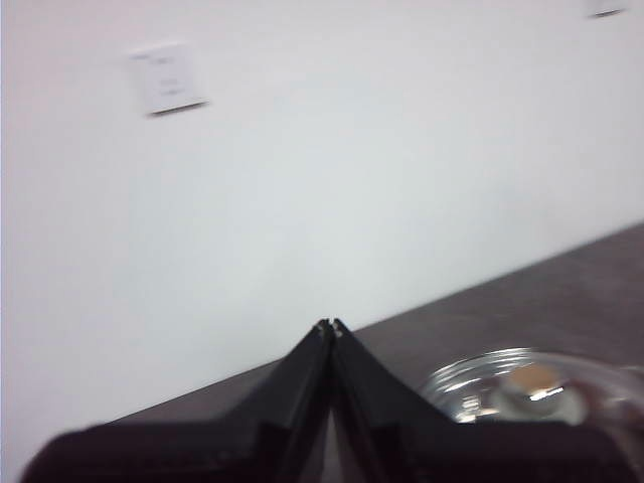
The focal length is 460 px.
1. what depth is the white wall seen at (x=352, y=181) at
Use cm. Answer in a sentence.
The white wall seen at (x=352, y=181) lies at roughly 83.5cm from the camera.
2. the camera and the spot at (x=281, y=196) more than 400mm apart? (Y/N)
Y
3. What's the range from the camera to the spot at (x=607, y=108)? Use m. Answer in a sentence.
The camera is separated from the spot at (x=607, y=108) by 0.938m.
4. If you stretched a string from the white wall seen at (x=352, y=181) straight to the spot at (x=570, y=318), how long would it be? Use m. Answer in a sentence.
A string stretched from the white wall seen at (x=352, y=181) to the spot at (x=570, y=318) would measure 0.435m.
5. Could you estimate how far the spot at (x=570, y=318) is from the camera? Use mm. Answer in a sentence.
Seen from the camera, the spot at (x=570, y=318) lies at a depth of 764mm.
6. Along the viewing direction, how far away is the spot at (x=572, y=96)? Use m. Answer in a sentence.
Along the camera's viewing axis, the spot at (x=572, y=96) is 0.906m out.
